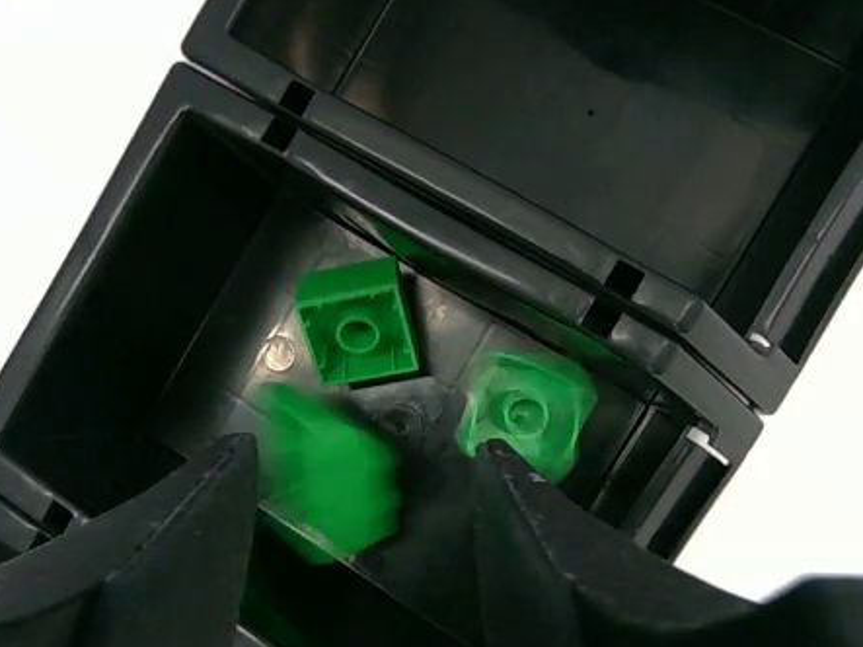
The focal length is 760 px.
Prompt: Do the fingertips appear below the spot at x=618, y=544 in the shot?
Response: no

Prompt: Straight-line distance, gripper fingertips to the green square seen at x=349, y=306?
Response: 8.8 cm

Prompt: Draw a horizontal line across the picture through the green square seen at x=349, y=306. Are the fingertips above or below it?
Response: below

